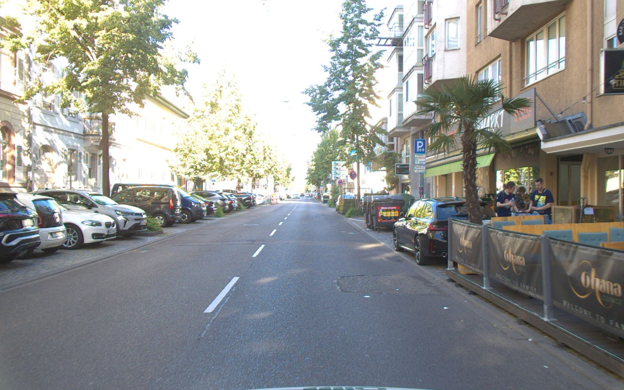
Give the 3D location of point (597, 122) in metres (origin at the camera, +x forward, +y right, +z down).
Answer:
(13.47, 7.19, -1.71)

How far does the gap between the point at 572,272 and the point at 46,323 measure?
19.7 ft

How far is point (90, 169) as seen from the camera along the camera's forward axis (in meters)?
30.6

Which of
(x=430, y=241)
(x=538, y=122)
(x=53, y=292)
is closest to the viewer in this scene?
(x=53, y=292)

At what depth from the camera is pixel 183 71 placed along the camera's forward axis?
21.3 meters

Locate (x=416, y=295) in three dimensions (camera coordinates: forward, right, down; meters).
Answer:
(8.38, 1.59, 1.58)

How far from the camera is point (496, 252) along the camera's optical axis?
24.7 ft

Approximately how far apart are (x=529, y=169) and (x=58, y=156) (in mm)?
21595

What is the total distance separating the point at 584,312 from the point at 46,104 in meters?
25.9

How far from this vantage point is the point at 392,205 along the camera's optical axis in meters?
21.4

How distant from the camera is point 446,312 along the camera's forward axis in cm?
713

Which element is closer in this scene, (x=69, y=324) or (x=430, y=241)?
(x=69, y=324)

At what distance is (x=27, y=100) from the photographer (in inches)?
750

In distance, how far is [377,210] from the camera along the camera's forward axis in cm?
2131

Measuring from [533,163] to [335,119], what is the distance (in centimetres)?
1797

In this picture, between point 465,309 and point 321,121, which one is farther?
point 321,121

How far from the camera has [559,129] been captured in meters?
13.8

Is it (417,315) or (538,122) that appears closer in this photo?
(417,315)

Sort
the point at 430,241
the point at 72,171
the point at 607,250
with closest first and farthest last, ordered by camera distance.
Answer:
the point at 607,250
the point at 430,241
the point at 72,171

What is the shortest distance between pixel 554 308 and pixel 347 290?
3578 millimetres

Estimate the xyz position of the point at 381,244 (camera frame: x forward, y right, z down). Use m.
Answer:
(17.07, 2.09, 1.63)

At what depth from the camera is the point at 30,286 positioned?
9.22 meters

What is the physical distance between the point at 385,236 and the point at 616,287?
15033 mm
